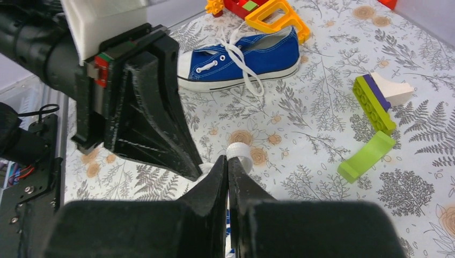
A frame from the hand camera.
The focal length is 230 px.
Q1. In image pixel coordinates, with x growing rightward, does the toy have a smaller x value than the blue sneaker?
(a) yes
(b) no
A1. b

Q2. Which horizontal direction in the image must a gripper holding the blue sneaker go to deliver it to the toy, right or left?
(a) left
(b) right
A2. b

Q3. If the photo is trimmed a little at a time from the bottom, which of the blue sneaker or the toy gets cut off first?
(a) the blue sneaker
(b) the toy
A3. b

Q4. Pushing a blind up over this picture from the bottom, which disappears first: the blue sneaker or the toy?
(a) the blue sneaker
(b) the toy
A4. b

